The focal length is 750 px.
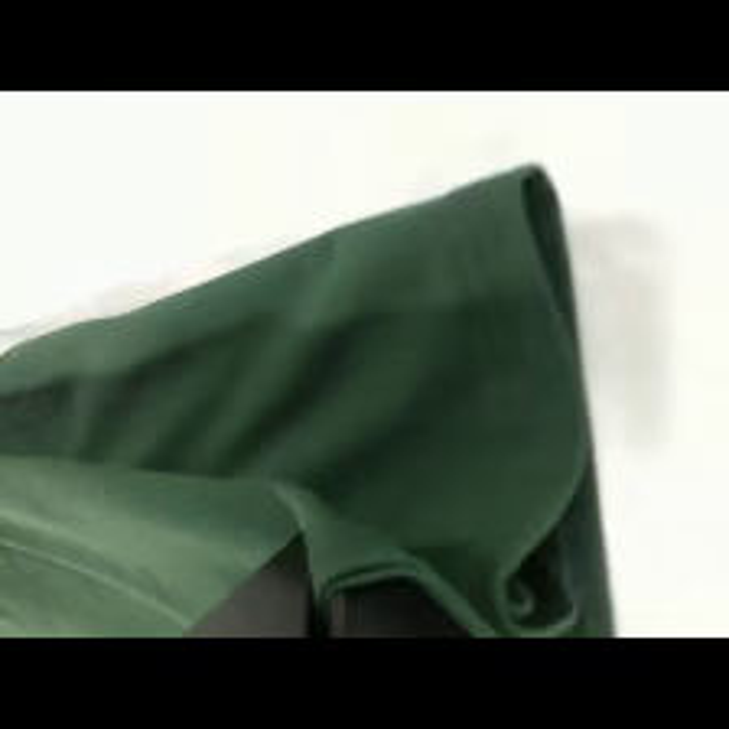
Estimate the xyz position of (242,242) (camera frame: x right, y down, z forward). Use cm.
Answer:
(-2.5, -5.6, 25.5)

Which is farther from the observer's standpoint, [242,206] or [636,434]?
[242,206]

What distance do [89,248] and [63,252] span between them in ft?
0.067

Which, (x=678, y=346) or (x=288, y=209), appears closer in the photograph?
(x=678, y=346)

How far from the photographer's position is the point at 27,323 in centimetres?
35.9

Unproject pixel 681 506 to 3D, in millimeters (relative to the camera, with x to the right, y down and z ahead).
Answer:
(86, 24, 177)

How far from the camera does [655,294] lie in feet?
0.562

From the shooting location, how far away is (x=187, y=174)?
10.44 inches

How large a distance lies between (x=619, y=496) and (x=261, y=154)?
15.0 cm

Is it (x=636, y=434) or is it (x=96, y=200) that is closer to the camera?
(x=636, y=434)

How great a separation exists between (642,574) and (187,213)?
7.46 inches

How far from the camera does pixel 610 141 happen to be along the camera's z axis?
0.171 m

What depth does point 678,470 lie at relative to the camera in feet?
0.575

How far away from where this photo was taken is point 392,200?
8.37 inches

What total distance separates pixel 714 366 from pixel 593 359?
27mm

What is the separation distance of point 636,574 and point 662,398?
0.046m

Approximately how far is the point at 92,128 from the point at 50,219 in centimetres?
5.2

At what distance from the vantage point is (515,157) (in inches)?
7.35

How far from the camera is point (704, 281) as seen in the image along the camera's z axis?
6.48 inches

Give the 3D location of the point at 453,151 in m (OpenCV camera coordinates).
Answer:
(0.036, -0.067, 0.197)

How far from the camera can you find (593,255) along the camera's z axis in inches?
7.04
